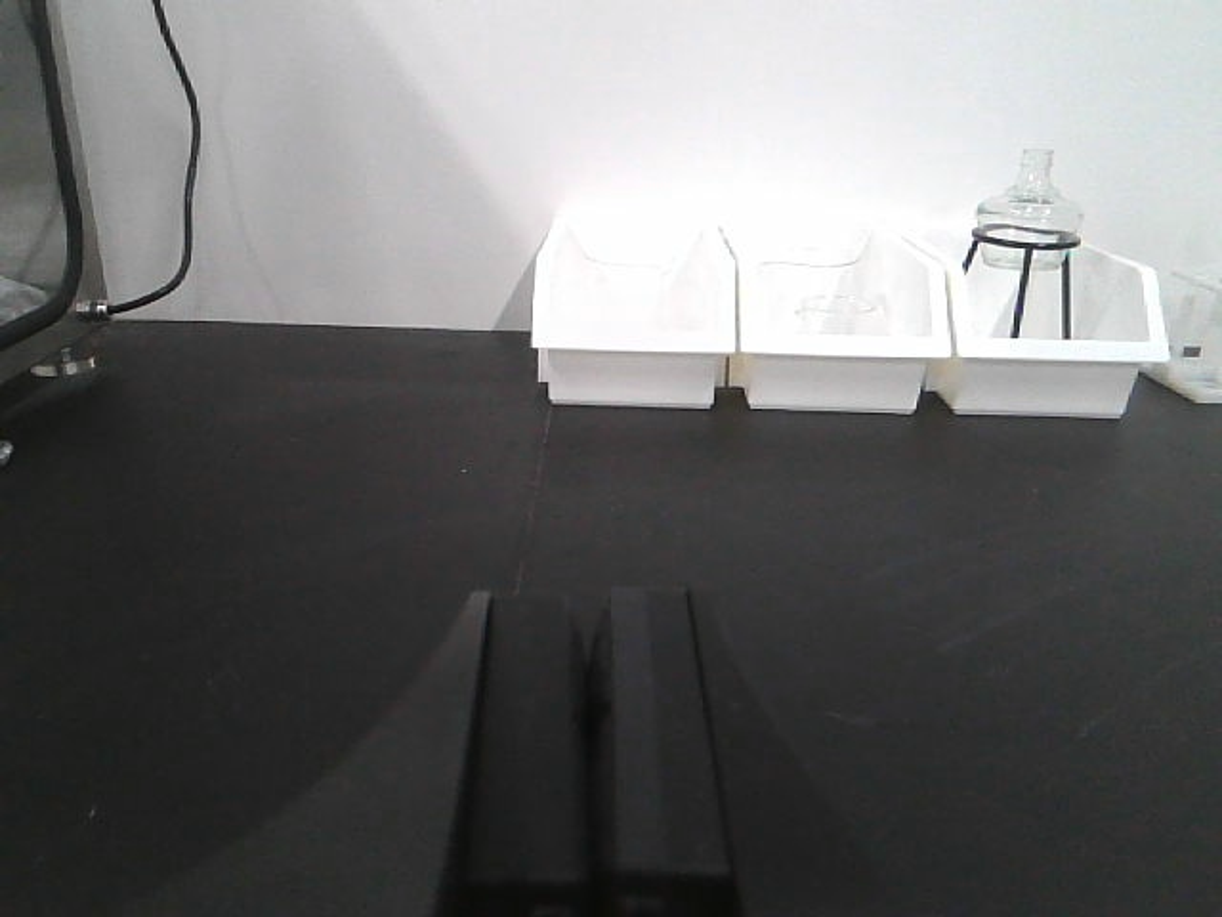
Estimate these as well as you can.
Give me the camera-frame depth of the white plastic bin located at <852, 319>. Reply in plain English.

Somewhere near 0.770 m.

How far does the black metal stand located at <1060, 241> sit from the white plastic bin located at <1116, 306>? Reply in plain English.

Around 0.074 m.

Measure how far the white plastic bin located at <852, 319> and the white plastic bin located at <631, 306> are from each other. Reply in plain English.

Estimated: 0.198 m.

